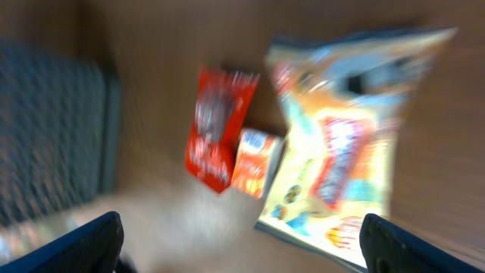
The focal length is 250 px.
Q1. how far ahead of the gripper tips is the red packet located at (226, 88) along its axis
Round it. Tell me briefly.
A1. 0.25 meters from the fingertips.

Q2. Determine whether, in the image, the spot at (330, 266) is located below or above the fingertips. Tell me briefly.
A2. In the image, the spot at (330, 266) is below the fingertips.

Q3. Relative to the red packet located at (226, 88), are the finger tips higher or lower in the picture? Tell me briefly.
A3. The finger tips are lower in the picture.

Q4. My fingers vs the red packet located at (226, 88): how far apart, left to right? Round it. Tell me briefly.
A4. Probably 0.02 meters to the left.

